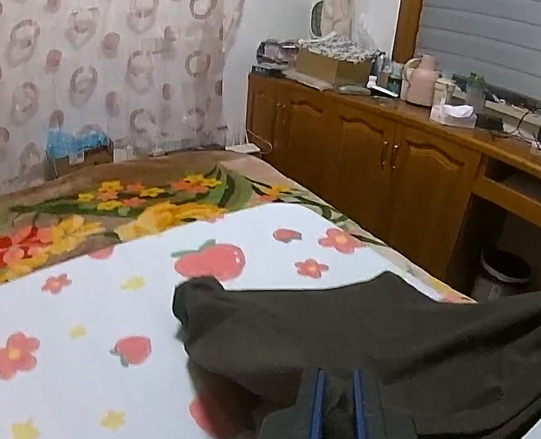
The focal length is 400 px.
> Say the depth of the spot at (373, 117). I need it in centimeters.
approx. 148.2 centimeters
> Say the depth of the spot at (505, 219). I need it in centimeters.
approx. 137.4 centimeters
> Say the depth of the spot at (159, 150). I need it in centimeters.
approx. 196.6 centimeters
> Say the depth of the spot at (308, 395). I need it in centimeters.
approx. 9.8 centimeters
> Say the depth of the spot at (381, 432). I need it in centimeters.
approx. 7.6 centimeters
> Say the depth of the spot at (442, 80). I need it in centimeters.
approx. 147.4 centimeters
